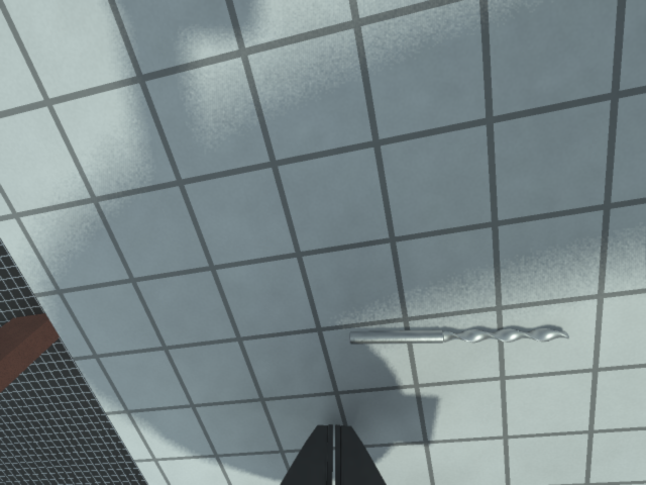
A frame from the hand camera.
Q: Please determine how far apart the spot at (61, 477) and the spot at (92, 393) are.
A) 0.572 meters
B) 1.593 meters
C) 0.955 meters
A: A
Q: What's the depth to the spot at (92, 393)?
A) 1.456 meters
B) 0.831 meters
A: A
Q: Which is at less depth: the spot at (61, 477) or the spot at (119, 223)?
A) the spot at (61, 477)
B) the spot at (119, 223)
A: B
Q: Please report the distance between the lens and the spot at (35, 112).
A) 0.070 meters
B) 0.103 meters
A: B
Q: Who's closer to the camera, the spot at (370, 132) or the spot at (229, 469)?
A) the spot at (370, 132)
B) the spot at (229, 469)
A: A
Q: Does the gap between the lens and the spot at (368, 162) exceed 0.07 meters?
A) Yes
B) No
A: A
